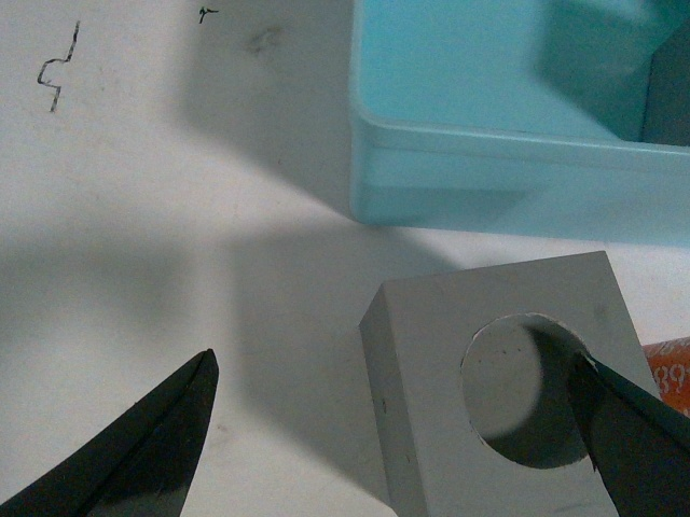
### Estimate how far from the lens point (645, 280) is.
0.249 metres.

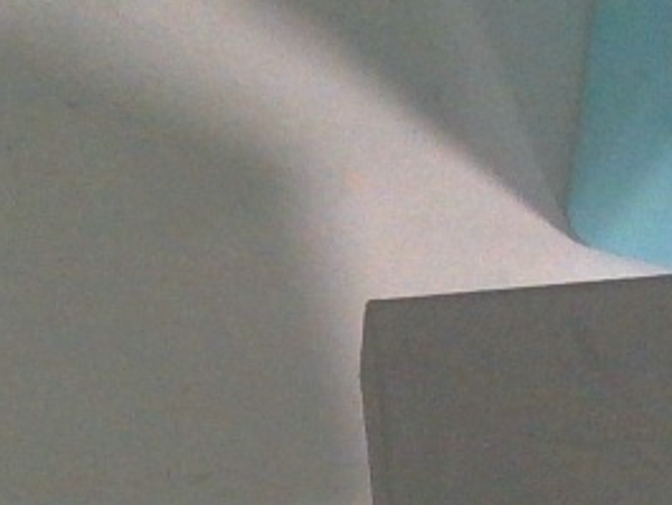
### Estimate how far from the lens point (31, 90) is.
0.291 metres.

